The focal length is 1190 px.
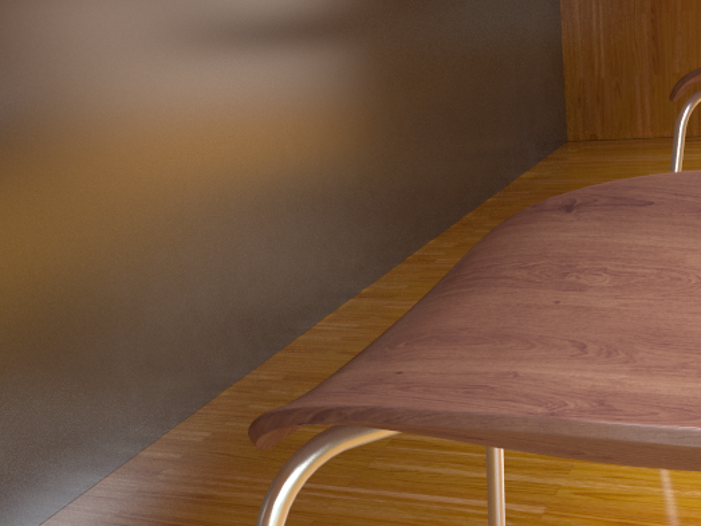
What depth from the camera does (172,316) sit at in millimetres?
1501

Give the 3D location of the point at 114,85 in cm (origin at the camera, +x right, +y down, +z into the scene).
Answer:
(-27, -21, 139)

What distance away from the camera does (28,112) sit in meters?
1.26

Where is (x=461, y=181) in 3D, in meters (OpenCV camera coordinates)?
(0.23, -0.16, 2.44)

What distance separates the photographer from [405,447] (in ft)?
4.48

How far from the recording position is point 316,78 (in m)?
1.86

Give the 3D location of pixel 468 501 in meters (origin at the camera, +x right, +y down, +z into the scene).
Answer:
(0.12, 0.25, 1.22)

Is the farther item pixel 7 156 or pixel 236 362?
pixel 236 362

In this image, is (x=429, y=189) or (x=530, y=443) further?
(x=429, y=189)

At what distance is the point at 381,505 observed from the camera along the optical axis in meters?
1.23

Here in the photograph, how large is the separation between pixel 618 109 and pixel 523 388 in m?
2.69

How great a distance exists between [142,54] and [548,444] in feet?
3.72

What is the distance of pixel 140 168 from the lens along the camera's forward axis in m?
1.44

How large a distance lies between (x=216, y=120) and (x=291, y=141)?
21 centimetres

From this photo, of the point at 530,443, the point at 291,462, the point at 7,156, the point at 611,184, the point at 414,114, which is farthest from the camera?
the point at 414,114

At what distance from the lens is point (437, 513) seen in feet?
3.93

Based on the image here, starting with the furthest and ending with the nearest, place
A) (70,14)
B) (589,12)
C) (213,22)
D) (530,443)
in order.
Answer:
1. (589,12)
2. (213,22)
3. (70,14)
4. (530,443)

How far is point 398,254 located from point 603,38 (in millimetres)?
1186

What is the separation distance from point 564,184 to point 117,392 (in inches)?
59.0

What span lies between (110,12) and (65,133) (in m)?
0.17

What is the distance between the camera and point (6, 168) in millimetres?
1226

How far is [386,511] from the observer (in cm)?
121
